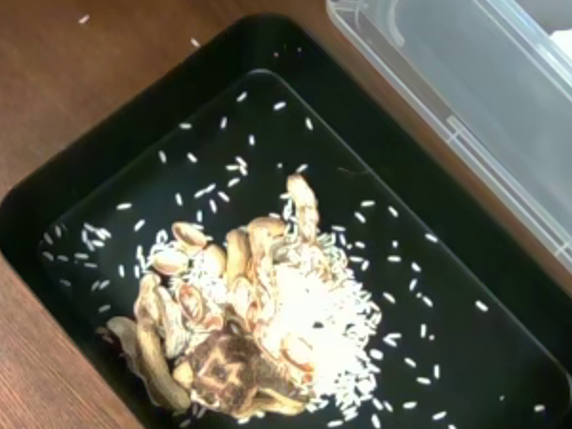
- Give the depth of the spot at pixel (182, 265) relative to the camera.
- 31.9 centimetres
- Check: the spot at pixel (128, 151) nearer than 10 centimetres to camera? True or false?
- false
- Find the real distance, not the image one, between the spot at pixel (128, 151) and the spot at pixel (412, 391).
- 19.4 centimetres
